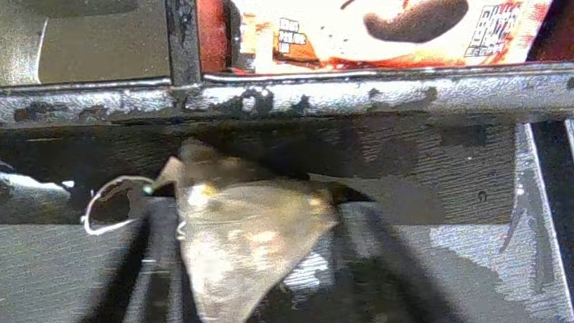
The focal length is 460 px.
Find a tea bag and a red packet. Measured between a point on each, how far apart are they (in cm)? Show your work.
Tea bag: pixel (248, 244), depth ≈ 10.8 cm
Red packet: pixel (386, 12), depth ≈ 9.8 cm
Gap across the image ≈ 5.8 cm
Depth gap = 10.8 − 9.8 = 1.0 cm
Straight-line distance = √(gap across the image² + depth gap²) = √(5.8² + 1.0²) = 5.9 cm
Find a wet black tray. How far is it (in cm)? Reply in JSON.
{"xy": [471, 279], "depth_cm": 13.1}
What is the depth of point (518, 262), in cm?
13.0
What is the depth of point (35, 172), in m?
0.138
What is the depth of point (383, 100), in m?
0.072
